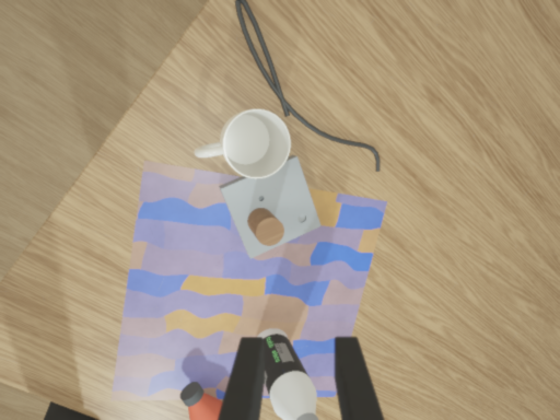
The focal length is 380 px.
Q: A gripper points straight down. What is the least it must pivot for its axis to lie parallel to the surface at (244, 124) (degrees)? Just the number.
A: 90
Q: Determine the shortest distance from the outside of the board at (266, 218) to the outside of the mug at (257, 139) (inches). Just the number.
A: 0.3
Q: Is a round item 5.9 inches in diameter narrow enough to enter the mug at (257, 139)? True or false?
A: false
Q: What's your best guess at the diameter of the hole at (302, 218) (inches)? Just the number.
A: 0.5
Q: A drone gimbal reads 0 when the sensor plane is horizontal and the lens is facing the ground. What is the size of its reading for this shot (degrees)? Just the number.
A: 22
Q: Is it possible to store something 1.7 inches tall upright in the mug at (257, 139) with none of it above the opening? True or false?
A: true
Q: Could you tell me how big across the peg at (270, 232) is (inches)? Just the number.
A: 1.4
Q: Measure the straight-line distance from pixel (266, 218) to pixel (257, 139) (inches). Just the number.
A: 4.3
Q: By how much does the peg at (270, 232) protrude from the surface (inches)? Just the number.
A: 2.0
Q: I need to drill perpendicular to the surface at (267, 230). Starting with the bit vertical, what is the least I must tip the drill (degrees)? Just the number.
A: 0
